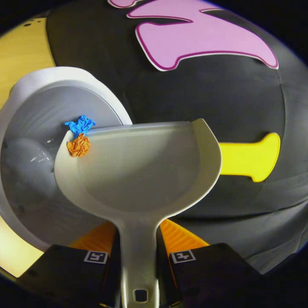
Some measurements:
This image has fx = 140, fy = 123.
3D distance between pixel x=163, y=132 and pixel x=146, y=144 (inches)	1.3
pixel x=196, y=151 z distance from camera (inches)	7.2
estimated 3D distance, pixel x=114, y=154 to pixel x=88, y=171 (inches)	1.8
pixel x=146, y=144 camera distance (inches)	7.3
